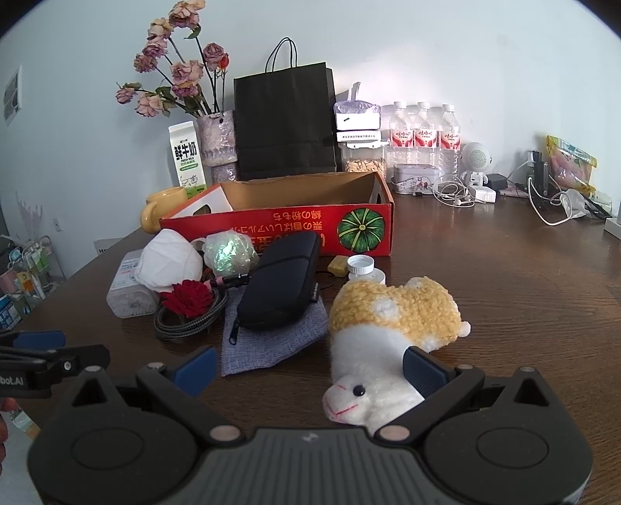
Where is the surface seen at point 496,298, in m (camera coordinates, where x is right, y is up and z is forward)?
(0.201, -0.020, 0.268)

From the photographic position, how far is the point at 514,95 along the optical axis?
1.716ft

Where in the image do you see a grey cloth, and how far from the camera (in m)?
(271, 341), 0.239 m

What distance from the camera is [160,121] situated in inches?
31.11

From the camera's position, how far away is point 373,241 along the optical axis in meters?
0.355

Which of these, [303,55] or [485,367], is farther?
[303,55]

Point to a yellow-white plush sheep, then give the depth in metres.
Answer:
[388, 330], 0.175 metres

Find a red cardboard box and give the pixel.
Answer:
(279, 227)

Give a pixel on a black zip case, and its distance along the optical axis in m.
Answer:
(279, 280), 0.264 m

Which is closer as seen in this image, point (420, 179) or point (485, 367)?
point (485, 367)

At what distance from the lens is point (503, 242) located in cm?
38.1

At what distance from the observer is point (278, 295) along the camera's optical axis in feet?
0.812

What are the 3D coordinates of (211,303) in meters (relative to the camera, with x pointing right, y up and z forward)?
(-0.099, -0.023, 0.275)

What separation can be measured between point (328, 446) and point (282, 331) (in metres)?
0.193

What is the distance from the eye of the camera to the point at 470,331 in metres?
0.232

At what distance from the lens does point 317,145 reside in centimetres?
64.1

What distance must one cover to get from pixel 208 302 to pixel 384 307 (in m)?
0.174

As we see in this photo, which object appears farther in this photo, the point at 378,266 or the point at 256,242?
the point at 256,242

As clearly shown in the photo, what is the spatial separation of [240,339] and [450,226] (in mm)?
387

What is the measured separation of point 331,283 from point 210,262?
0.138 m

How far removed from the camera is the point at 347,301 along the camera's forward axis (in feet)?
0.645
